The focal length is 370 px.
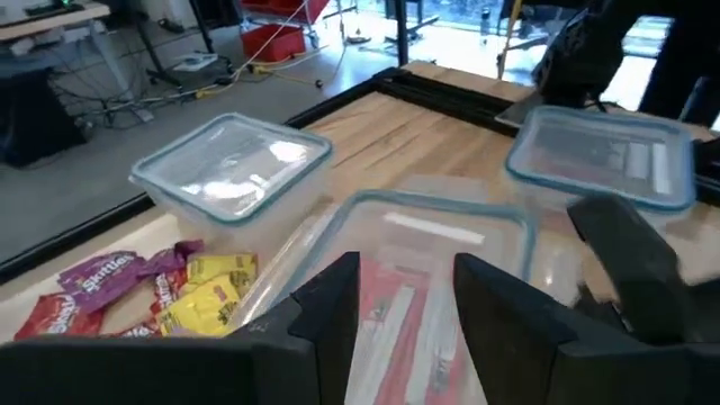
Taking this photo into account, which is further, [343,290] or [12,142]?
[12,142]

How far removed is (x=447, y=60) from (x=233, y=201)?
2.859 metres

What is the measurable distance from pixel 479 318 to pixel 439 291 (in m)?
0.315

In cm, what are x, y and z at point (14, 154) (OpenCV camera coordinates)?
(-239.8, -35.3, 247.6)

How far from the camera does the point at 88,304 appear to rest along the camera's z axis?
1.322 feet

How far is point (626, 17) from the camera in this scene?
0.390 meters

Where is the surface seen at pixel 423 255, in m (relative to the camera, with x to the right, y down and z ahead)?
(0.070, 0.058, 0.425)

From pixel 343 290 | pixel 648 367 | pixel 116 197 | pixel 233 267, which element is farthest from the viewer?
pixel 116 197

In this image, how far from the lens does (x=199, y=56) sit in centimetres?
348.9

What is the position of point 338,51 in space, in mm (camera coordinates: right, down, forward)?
(-246, -1511, 3541)

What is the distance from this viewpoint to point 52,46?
2.641m

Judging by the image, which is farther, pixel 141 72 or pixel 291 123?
pixel 141 72

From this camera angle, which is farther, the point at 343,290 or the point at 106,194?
the point at 106,194

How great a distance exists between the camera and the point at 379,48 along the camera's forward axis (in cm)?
345.7

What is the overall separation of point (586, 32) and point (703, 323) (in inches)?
14.97

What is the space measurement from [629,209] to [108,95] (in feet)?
12.300

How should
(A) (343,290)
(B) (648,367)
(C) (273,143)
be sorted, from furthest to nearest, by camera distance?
(C) (273,143)
(A) (343,290)
(B) (648,367)

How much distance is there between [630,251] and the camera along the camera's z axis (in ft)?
0.457

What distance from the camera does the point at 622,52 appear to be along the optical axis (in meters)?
0.419

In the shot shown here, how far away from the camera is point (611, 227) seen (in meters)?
0.150

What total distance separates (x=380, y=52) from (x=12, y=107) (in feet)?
9.161

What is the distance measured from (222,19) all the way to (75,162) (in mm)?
2177

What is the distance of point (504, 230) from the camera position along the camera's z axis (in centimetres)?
44.2
